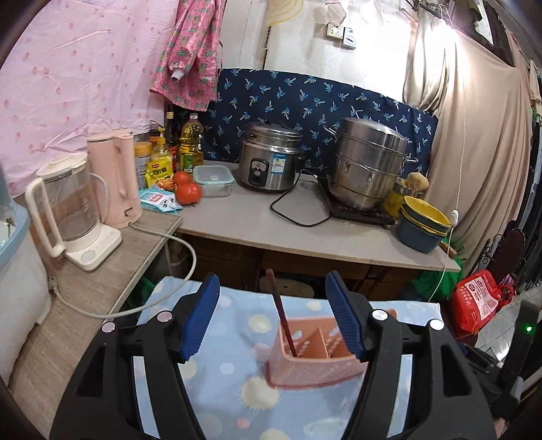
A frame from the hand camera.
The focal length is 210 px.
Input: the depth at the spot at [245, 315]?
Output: Around 0.388 metres
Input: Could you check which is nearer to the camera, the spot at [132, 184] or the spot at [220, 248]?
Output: The spot at [132, 184]
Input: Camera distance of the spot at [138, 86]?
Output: Around 0.615 metres
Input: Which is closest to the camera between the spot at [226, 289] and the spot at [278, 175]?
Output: The spot at [226, 289]
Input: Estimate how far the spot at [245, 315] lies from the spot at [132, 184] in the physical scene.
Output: Around 0.379 metres
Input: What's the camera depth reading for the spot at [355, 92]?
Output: Around 0.813 metres
